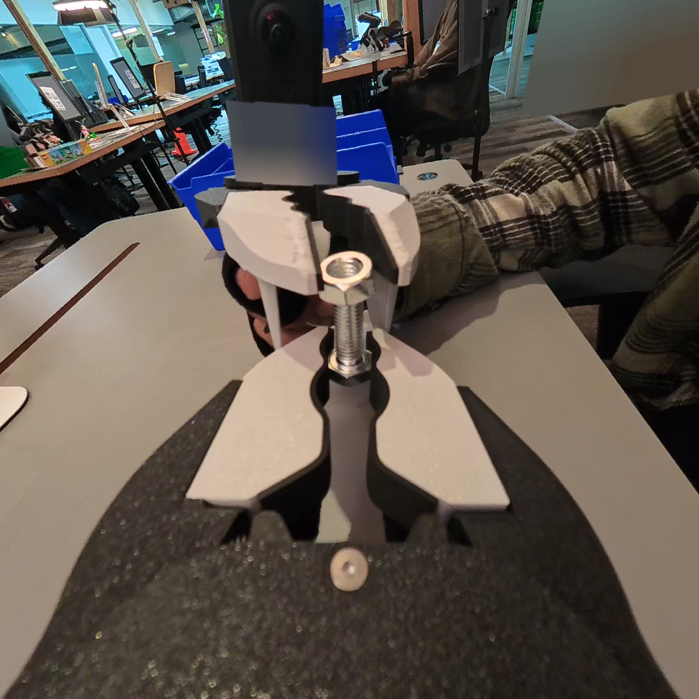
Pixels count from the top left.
The estimated depth of point 335,377 from the camera is 11.3 cm.
The image puts point 143,91 at a depth of 322.0 cm.
Looking at point 357,314 and point 40,580, the one further back is point 40,580.
Seen from the camera, point 453,123 lies at a depth of 166.8 cm.
Of the pair point 394,333 and point 466,373, the one farther out is point 394,333.
distance from point 357,314 to point 394,333 is roughly 18.9 cm
